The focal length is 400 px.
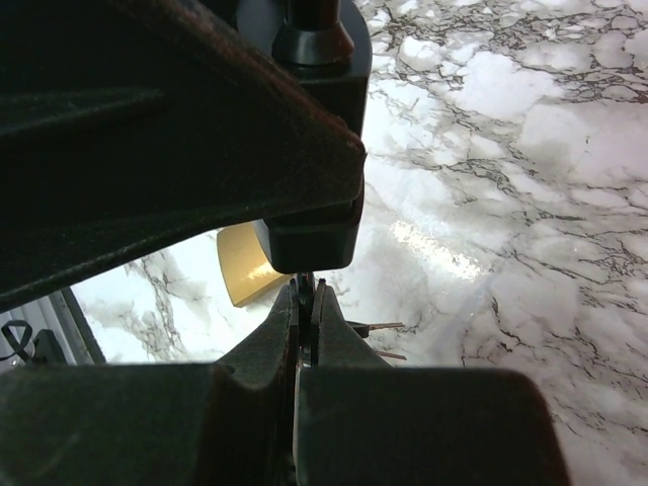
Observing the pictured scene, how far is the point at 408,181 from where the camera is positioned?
0.850 feet

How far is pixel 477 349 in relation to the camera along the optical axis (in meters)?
0.209

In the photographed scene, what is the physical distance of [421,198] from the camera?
0.251m

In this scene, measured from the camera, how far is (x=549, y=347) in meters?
0.192

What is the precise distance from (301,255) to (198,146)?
0.126 feet

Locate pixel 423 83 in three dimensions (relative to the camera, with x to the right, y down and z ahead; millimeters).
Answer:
(67, -112, 275)

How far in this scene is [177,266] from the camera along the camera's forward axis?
35.9 cm

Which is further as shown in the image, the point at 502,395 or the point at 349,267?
the point at 349,267

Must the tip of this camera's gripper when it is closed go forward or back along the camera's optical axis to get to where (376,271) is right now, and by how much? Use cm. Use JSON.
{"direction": "forward", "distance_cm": 10.4}

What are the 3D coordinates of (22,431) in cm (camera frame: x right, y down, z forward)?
(-2.4, 1.5, 3.1)

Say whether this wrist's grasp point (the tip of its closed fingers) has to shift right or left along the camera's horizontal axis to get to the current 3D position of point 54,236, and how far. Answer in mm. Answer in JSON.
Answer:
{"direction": "left", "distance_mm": 36}

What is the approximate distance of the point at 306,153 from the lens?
6.2cm

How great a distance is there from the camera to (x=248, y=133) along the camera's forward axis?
5.7cm

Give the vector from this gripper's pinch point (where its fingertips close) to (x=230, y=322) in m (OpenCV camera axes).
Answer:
(-0.068, 0.040, 0.157)

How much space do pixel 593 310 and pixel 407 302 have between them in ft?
0.306

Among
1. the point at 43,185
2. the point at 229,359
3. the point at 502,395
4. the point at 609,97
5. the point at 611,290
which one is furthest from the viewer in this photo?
the point at 609,97

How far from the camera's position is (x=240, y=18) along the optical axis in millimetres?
72

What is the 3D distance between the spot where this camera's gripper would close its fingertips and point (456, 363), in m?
0.108

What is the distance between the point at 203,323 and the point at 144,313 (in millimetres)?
82

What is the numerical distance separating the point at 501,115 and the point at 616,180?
0.073m

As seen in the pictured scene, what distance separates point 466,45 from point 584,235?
151 mm

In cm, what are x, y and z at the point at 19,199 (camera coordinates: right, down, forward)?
(-4.3, -0.6, 5.5)

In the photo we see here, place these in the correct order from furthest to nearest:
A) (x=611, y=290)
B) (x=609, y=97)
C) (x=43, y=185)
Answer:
(x=609, y=97) → (x=611, y=290) → (x=43, y=185)

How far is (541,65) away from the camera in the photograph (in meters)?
0.234

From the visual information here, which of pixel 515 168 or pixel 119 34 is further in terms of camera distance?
pixel 515 168

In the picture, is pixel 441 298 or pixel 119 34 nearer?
pixel 119 34

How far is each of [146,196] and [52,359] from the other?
1.516 ft
